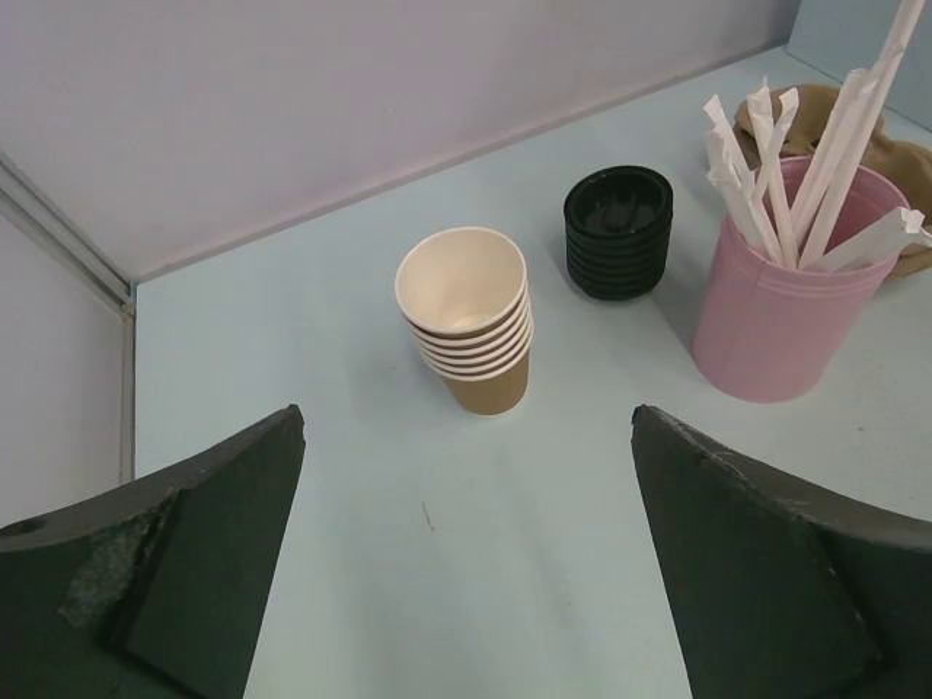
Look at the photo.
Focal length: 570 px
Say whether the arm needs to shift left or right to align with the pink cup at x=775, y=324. Right.
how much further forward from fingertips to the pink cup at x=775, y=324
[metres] 0.169 m.
